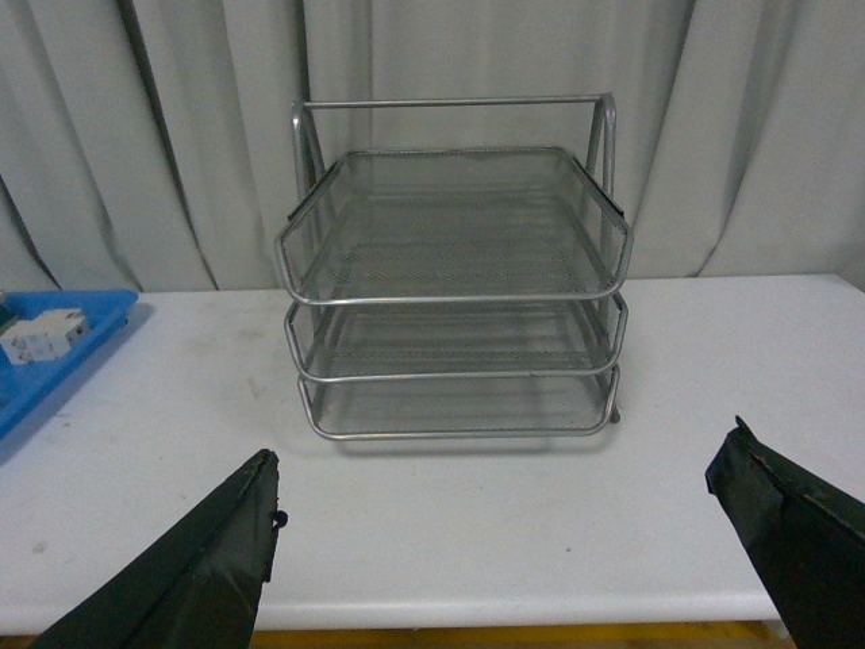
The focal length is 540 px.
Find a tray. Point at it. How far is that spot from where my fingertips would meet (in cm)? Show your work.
Where the fingertips would meet: pixel (475, 451), depth ≈ 10.0 cm
Tray: pixel (481, 223), depth ≈ 69.4 cm
Ahead = object depth - fingertip depth = 69.4 - 10.0 = 59.4 cm
Right of the fingertips ≈ 5.5 cm
Down from the fingertips ≈ -16.1 cm
Straight-line distance = sqrt(ahead^2 + right^2 + down^2) = sqrt(59.4^2 + 5.5^2 + (-16.1)^2) = 61.8 cm
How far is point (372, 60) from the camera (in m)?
0.584
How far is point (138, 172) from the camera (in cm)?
63.3
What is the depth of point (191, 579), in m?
0.070
